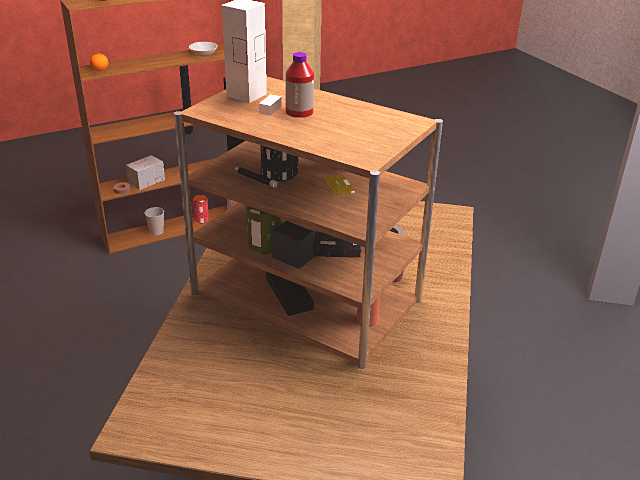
camera-to-bottle @ x=299, y=87 distance ... 1.63 m.
Euclidean distance the marker @ x=256, y=176 to the bottle @ x=299, y=87 ... 0.24 m.
viewer distance to the box @ x=292, y=244 ... 1.72 m.
lens-to-marker @ x=256, y=176 distance ... 1.75 m.
